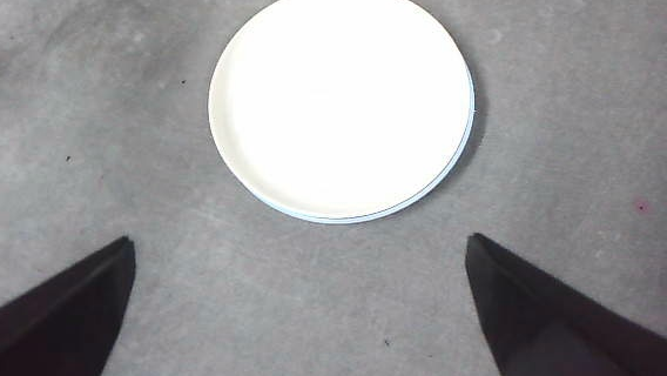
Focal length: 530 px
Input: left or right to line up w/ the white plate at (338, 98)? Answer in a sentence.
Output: That's right.
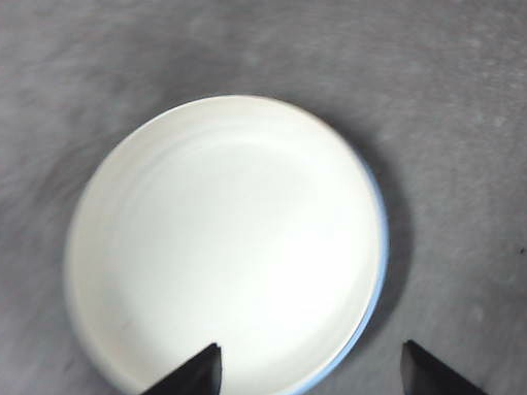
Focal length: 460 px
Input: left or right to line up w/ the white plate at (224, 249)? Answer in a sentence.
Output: That's left.
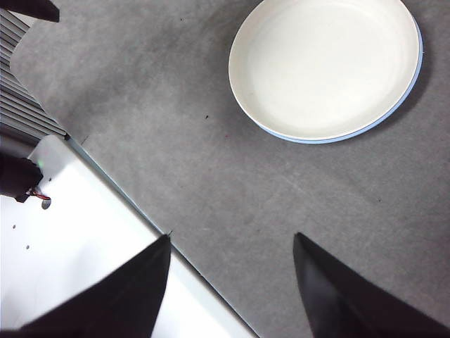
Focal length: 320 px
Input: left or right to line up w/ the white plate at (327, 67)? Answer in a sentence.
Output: That's right.
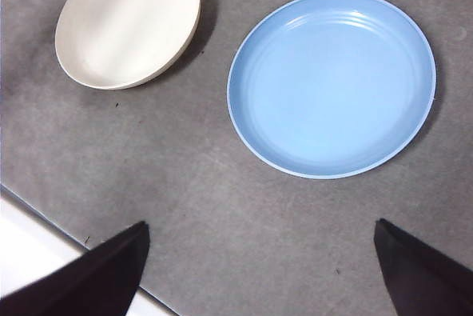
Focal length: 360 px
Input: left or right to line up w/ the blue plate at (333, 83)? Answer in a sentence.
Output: That's right.
